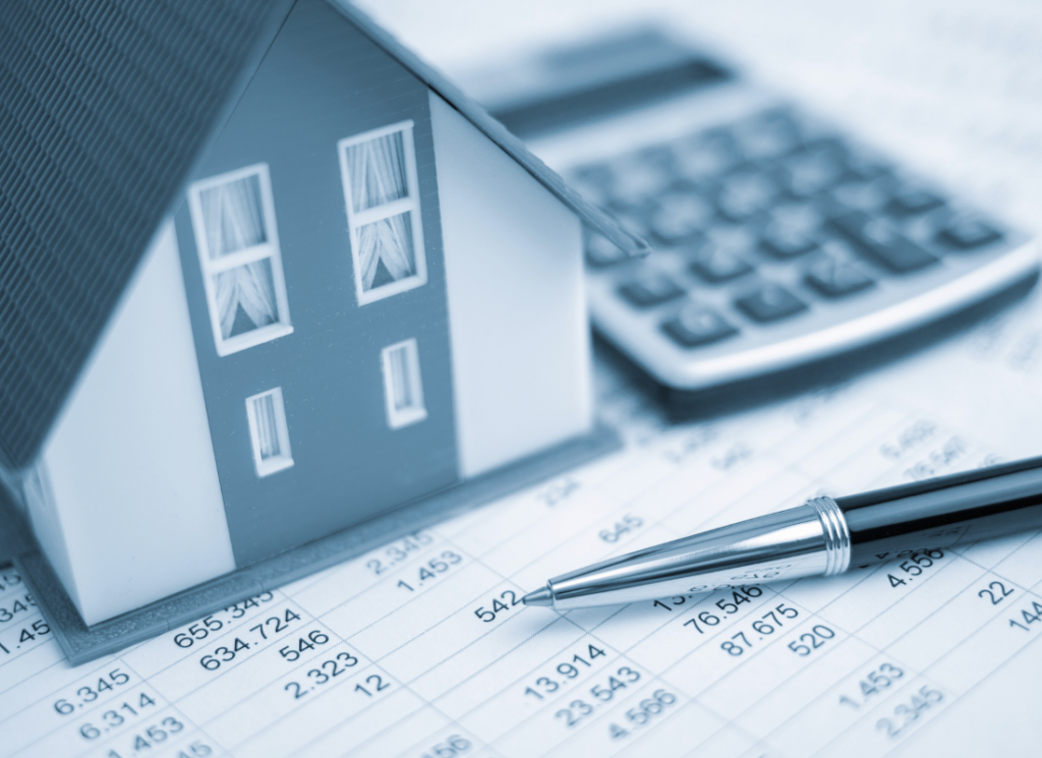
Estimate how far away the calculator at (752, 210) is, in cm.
36.5
